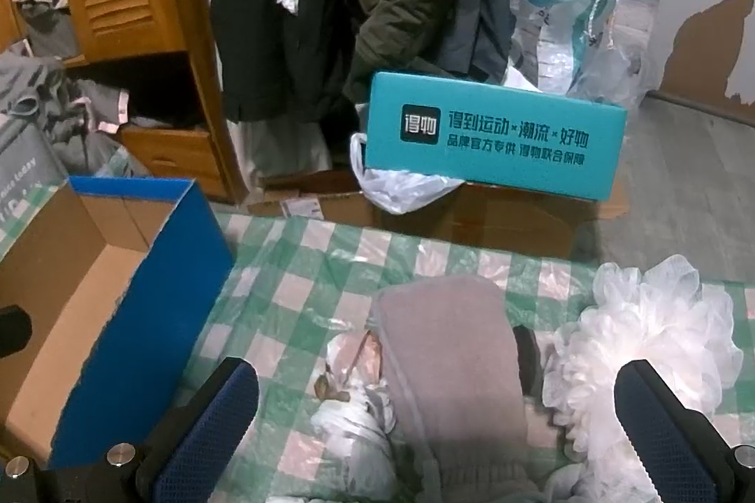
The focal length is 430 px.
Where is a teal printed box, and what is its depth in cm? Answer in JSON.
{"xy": [491, 141], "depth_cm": 55.2}
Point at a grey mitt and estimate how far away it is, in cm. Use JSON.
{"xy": [456, 378], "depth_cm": 29.3}
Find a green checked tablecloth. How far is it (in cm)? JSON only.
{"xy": [288, 281], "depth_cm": 38.8}
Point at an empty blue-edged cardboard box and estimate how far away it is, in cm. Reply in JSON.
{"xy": [107, 295], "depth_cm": 38.4}
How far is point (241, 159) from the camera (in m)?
0.81
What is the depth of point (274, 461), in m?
0.28
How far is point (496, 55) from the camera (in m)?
0.52
